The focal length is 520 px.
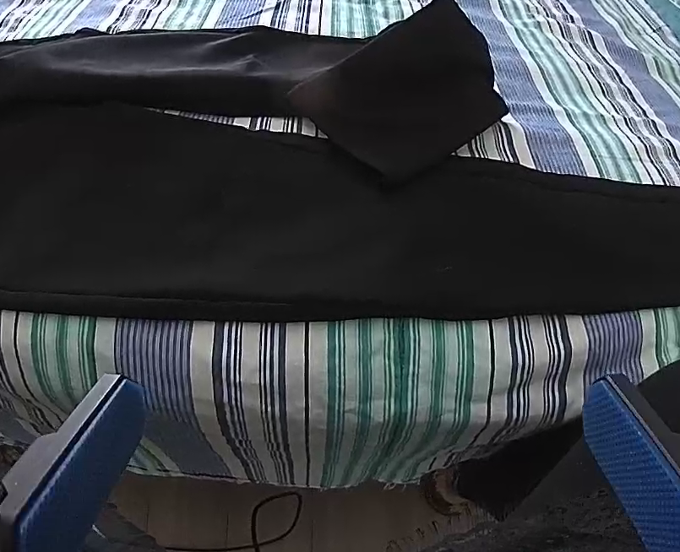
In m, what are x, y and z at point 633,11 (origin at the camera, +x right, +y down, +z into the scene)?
(0.510, -0.450, 0.712)

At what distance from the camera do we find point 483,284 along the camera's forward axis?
354 mm

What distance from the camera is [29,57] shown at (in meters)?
0.413

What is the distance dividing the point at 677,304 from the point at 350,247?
0.885 feet

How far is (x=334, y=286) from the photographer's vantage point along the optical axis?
1.127ft

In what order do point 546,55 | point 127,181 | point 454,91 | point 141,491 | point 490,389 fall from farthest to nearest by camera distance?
point 141,491, point 546,55, point 454,91, point 127,181, point 490,389

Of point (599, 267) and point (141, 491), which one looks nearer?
point (599, 267)

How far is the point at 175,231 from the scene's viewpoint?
361 mm

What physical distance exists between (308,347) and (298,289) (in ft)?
0.126

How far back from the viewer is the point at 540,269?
0.366 meters

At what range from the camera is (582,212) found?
40.4cm

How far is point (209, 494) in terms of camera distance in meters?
0.689

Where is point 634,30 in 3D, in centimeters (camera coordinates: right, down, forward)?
(47.5, -38.6, 67.0)

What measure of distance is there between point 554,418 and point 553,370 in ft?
0.122

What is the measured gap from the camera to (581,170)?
1.476 ft

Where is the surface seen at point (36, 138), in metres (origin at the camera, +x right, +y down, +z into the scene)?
(-0.273, -0.116, 0.396)

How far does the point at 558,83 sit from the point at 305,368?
1.511 feet

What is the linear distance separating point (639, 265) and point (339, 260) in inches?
9.65

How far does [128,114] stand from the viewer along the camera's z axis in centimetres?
42.3

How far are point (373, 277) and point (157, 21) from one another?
1.484 feet

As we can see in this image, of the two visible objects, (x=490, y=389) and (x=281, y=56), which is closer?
(x=490, y=389)

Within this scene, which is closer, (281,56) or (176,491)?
(281,56)

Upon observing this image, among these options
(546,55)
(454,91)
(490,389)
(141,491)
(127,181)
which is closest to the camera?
(490,389)
